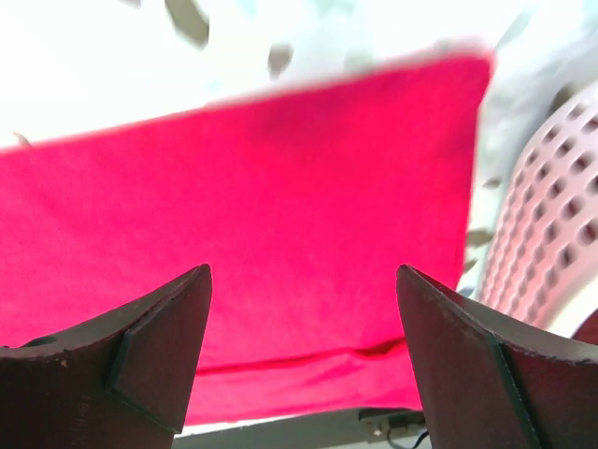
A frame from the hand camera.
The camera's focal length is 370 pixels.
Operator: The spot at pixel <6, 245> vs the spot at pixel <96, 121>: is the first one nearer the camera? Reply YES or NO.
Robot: NO
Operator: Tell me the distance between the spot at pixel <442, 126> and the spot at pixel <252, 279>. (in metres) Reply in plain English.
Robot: The actual distance between the spot at pixel <442, 126> and the spot at pixel <252, 279> is close to 0.138 metres.
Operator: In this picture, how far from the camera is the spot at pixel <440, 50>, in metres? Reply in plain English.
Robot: The estimated depth of the spot at pixel <440, 50> from the camera is 0.137 metres.
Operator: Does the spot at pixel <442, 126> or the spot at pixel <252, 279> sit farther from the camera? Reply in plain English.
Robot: Comparing how far the spot at pixel <442, 126> and the spot at pixel <252, 279> are from the camera, the farther is the spot at pixel <252, 279>.
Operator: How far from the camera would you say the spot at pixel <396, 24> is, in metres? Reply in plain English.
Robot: From where the picture was taken, the spot at pixel <396, 24> is about 0.130 metres away.
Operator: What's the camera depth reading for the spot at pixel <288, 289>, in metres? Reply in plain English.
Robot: Measured from the camera, the spot at pixel <288, 289> is 0.239 metres away.
